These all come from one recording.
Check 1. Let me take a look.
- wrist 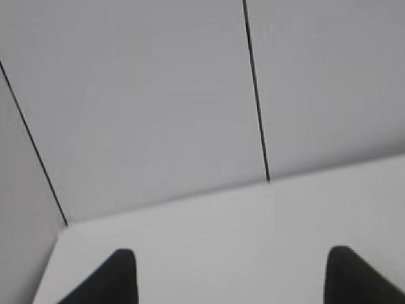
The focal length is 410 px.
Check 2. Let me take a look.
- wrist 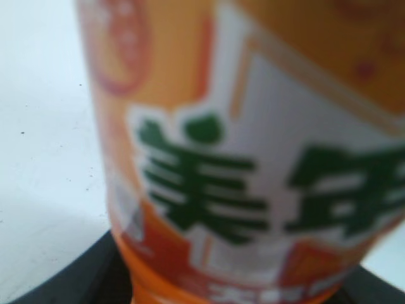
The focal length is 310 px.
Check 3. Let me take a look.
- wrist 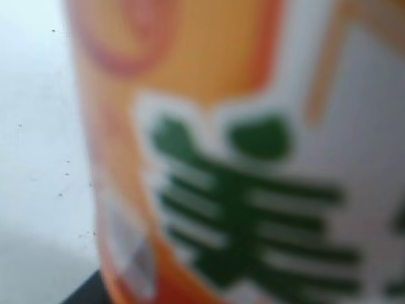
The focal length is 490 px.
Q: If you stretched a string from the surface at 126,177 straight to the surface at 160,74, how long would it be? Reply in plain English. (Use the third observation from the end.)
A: approx 0.206m
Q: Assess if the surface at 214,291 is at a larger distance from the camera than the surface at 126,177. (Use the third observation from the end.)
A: No.
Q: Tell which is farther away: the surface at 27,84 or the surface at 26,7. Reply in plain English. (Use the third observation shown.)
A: The surface at 26,7 lies farther out.
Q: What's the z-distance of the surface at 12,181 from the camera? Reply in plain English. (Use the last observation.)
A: 0.210m or so.
